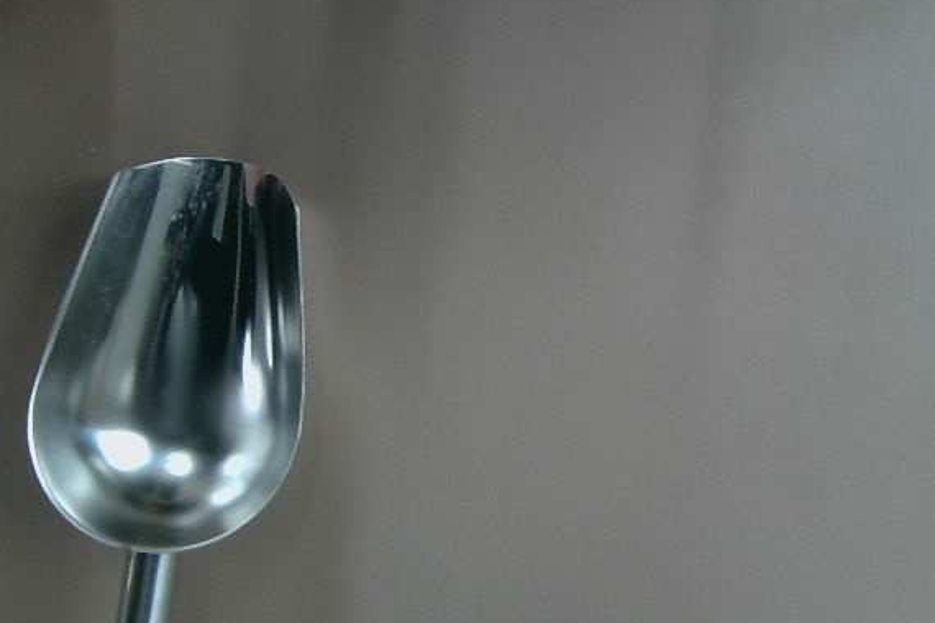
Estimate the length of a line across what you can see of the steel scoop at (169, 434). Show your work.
True span ~ 9.7 cm
Endpoints: (33, 387), (285, 475)
Apparent span = sqrt((285 - 33)**2 + (475 - 387)**2) = 267 px
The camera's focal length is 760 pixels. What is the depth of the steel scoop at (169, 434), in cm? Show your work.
Distance from the camera = focal length * true span / apparent span = 760 * 9.7 / 267 = 27.6 cm
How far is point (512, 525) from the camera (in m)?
0.339
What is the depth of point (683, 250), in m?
0.327
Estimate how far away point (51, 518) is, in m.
0.325
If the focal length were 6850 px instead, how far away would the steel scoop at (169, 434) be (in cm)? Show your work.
Distance from the camera = focal length * true span / apparent span = 6850 * 9.7 / 267 = 248.9 cm
